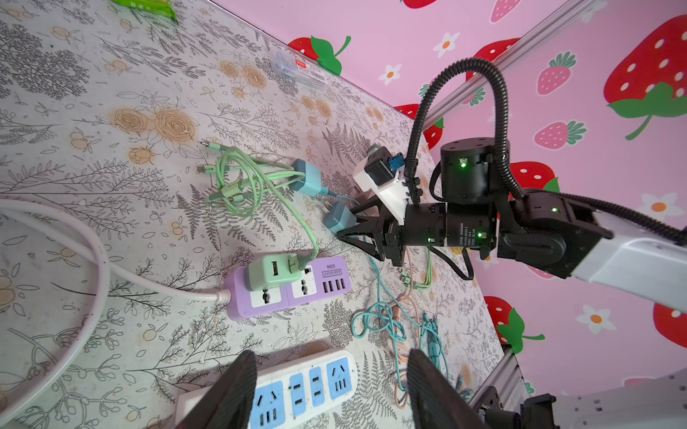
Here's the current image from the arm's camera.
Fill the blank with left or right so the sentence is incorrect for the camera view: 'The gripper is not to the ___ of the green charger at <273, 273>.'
right
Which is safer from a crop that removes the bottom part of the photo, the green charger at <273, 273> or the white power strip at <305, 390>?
the green charger
